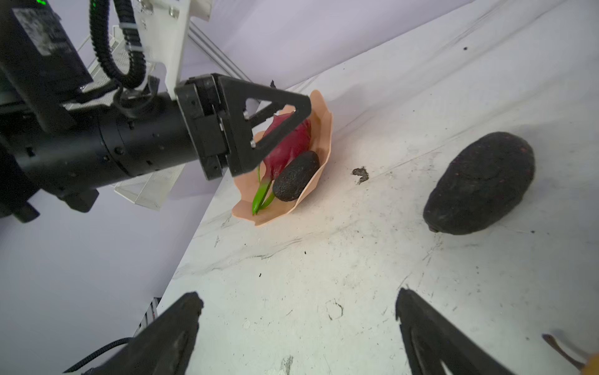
From the camera, how far is pixel (x=226, y=287) (inches)? Answer in JSON.
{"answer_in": 16.1}
How much distance separates the camera from pixel (x=257, y=23) (inches)? Answer in JSON.
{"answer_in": 21.6}
From the camera's point of view, is pixel (x=202, y=85) or pixel (x=95, y=253) farther away? Answer in JSON.
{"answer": "pixel (x=95, y=253)"}
